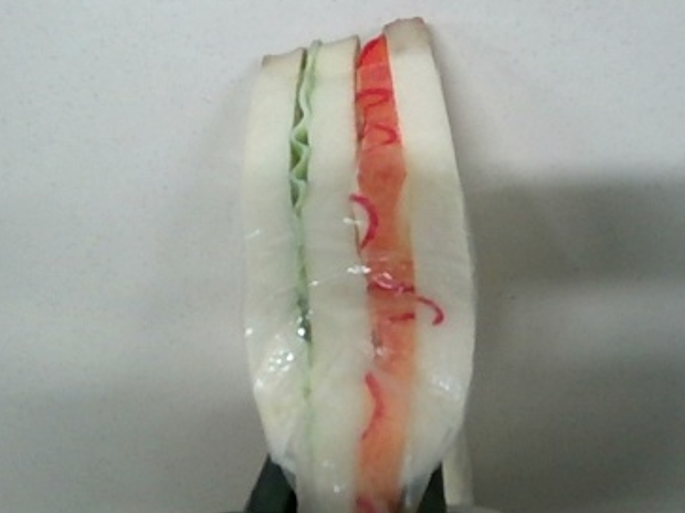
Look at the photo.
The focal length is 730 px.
Q: Check whether the distance from the camera to the spot at pixel (463,381) exceeds 60 millimetres.
A: Yes
Q: I want to know how far the spot at pixel (414,430) is from the camera.
A: 132 millimetres
Q: Along the viewing direction, how far away is the spot at pixel (591,463)?
A: 223 millimetres
Q: The spot at pixel (672,255) and the spot at pixel (48,479): which one is nearer to the camera?
A: The spot at pixel (672,255)
